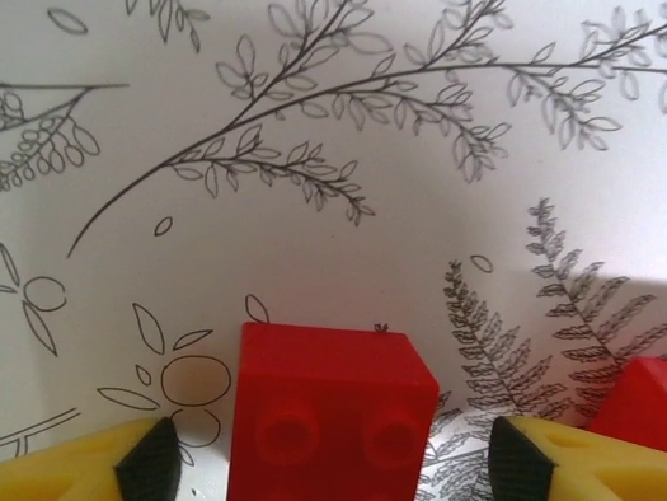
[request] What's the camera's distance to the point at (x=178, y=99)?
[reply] 0.079 metres
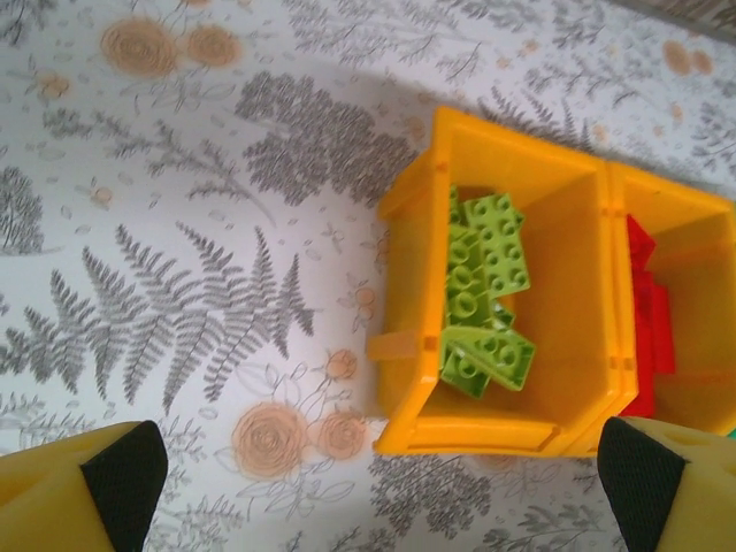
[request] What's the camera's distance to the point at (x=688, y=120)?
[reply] 0.444 metres
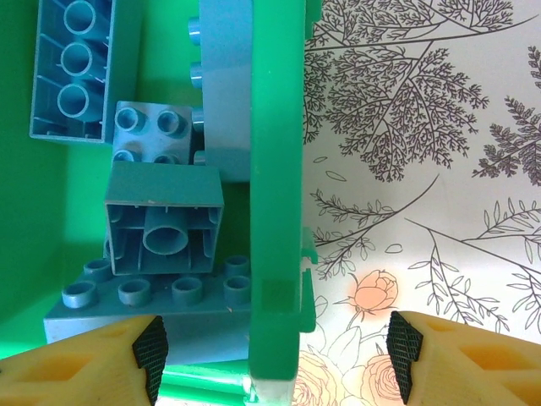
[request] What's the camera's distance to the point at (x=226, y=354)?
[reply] 0.102 metres
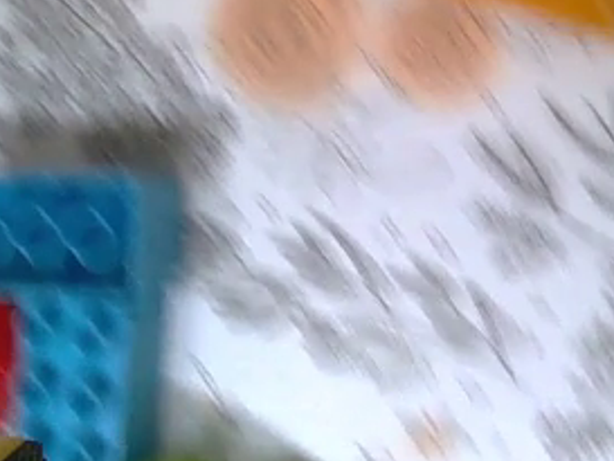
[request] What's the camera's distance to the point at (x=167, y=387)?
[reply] 0.254 metres
